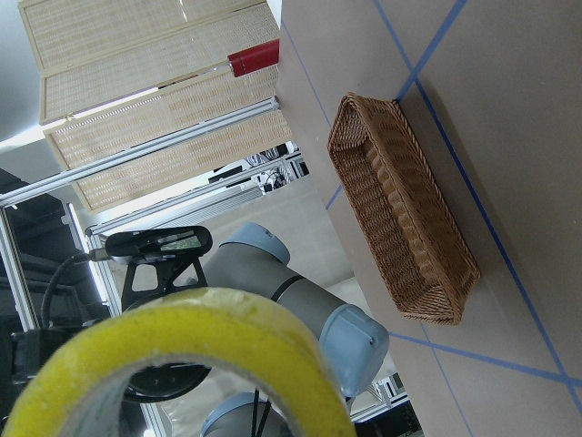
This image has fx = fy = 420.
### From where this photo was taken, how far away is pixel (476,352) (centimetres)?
~66.7cm

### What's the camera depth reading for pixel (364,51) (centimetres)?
~63.6cm

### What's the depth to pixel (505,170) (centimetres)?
~43.5cm

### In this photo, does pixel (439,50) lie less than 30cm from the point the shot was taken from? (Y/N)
N

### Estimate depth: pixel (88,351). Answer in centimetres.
~9.8cm

